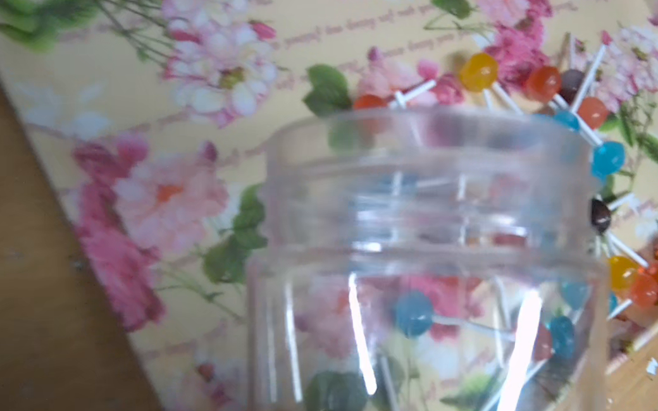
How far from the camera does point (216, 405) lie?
0.424ft

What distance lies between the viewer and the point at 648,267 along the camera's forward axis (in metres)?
0.168

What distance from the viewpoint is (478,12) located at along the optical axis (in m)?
0.195

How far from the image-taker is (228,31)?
0.561 ft

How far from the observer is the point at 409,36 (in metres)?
0.184

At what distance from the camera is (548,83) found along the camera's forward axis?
0.186 metres

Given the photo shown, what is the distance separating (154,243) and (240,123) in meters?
0.047

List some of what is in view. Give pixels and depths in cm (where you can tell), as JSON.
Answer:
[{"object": "jar", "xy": [422, 314]}, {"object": "tray", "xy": [55, 64], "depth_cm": 15.7}]

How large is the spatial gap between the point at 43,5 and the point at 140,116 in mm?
41

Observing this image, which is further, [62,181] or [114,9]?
[114,9]

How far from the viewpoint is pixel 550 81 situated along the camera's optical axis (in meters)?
0.186

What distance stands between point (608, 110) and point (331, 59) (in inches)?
5.28

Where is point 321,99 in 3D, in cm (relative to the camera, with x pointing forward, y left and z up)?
(16.9, 0.1, 3.5)

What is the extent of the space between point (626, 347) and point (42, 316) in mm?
202

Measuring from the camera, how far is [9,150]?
0.491 ft

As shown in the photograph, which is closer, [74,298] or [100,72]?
[74,298]

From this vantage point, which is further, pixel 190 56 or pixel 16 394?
pixel 190 56

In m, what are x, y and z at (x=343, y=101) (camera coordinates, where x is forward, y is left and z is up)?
(0.170, -0.008, 0.036)
